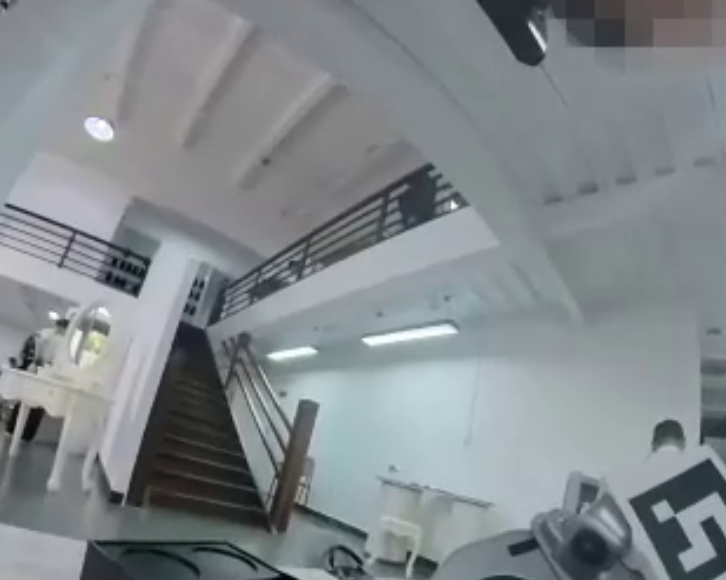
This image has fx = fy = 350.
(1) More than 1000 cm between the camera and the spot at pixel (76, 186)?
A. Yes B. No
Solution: B. No
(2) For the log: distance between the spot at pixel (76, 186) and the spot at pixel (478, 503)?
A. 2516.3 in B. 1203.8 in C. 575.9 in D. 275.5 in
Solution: D. 275.5 in
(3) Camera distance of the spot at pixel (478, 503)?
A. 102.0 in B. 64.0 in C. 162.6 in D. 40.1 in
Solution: A. 102.0 in
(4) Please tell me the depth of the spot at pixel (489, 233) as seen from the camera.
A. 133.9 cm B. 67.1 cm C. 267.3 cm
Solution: C. 267.3 cm
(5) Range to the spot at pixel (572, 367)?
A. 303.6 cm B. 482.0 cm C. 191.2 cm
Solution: A. 303.6 cm
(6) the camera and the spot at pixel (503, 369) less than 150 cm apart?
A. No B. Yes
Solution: A. No
